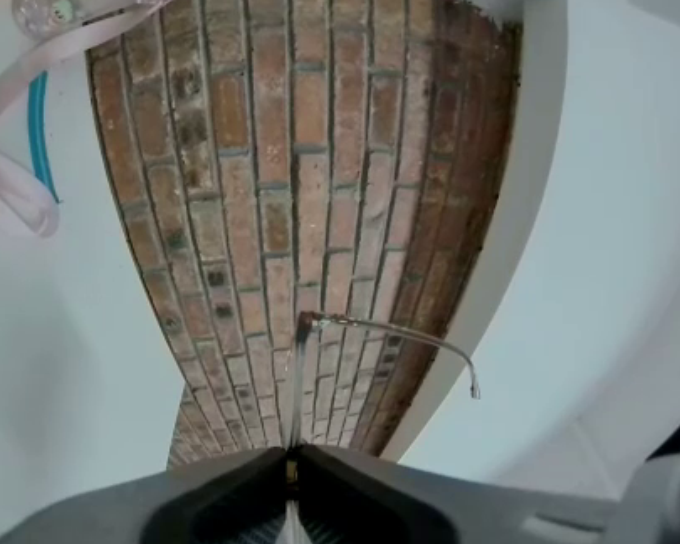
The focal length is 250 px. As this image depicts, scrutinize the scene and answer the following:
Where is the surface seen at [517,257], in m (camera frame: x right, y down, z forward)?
(0.318, -0.037, 0.428)

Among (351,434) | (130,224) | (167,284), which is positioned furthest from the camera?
(351,434)

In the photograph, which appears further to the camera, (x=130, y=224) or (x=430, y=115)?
(x=430, y=115)

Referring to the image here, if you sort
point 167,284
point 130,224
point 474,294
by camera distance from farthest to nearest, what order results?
point 474,294, point 167,284, point 130,224

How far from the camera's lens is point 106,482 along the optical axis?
187 mm

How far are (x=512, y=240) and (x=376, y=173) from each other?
27.1 centimetres

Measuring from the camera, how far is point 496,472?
1095 mm

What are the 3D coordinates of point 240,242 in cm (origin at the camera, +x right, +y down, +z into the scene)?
(-17.4, -5.7, 43.7)

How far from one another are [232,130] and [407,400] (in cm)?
96.6

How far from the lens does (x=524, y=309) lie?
1.611ft

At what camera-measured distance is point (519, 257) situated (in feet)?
1.391

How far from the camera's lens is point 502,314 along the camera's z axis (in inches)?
19.05

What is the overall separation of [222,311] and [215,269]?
0.100 meters

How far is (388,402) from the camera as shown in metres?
0.853

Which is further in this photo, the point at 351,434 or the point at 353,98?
the point at 351,434

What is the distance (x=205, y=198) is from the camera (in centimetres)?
38.5

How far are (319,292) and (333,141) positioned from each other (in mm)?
288

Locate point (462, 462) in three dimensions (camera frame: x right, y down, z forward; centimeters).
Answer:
(66.9, 92.0, 102.3)

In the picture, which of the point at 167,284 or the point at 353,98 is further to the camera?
the point at 167,284

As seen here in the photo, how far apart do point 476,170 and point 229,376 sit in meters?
0.748

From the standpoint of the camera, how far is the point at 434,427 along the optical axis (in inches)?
27.65

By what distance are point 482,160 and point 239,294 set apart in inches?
22.03

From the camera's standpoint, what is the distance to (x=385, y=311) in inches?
24.19
